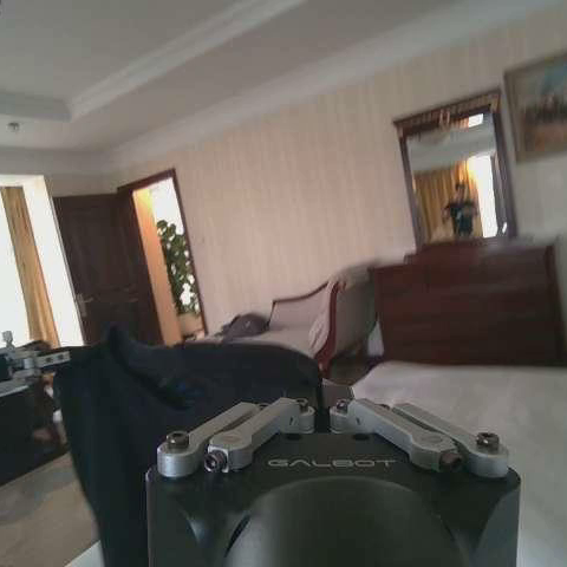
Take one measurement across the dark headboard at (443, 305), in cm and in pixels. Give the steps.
True span ≈ 111.8 cm
Opposite edges: (377, 309), (558, 299)
Apparent span = √((558 − 377)² + (309 − 299)²) = 181 px
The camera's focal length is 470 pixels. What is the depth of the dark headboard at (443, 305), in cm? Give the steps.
Depth = focal length × true span ÷ apparent span = 470 × 111.8 ÷ 181 = 290.3 cm
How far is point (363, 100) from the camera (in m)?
3.510
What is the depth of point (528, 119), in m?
2.952
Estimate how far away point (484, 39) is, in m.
3.011
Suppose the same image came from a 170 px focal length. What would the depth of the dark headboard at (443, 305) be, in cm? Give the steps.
Depth = focal length × true span ÷ apparent span = 170 × 111.8 ÷ 181 = 105.0 cm
